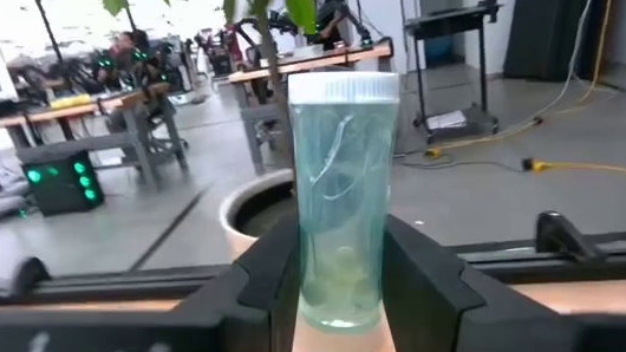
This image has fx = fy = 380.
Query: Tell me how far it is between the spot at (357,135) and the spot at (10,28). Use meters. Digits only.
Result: 5.04
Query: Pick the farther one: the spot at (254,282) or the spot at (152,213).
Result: spot at (152,213)
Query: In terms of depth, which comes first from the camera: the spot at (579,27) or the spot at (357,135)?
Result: spot at (357,135)
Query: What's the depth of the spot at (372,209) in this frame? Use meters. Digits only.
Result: 0.09
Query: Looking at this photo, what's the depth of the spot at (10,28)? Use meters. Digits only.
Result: 3.76
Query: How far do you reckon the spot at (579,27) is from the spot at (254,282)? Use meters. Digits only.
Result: 5.01
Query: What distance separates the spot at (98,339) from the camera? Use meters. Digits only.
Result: 0.03
